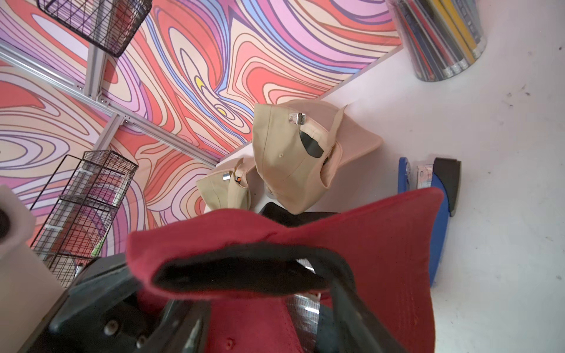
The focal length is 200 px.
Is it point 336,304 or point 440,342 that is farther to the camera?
point 440,342

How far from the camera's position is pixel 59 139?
0.57 m

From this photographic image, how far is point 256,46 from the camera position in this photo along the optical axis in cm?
46.2

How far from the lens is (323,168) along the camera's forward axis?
0.28 m

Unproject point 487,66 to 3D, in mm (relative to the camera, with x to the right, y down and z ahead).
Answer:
(297, -141, 273)

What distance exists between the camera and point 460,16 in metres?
0.24

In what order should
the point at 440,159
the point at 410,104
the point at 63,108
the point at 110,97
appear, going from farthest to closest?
1. the point at 110,97
2. the point at 63,108
3. the point at 410,104
4. the point at 440,159

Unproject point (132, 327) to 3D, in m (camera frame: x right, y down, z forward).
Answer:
(-0.090, 0.091, 0.127)

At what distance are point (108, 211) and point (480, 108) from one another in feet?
2.75

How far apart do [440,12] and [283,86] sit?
35.3 cm

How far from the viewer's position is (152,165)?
0.73m

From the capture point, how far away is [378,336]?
63 millimetres

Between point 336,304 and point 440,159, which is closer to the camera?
point 336,304

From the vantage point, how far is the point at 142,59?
52.7cm

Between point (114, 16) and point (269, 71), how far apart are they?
0.33 metres

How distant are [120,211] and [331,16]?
76.5 centimetres

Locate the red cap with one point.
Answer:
[382,244]

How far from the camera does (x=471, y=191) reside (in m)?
0.24
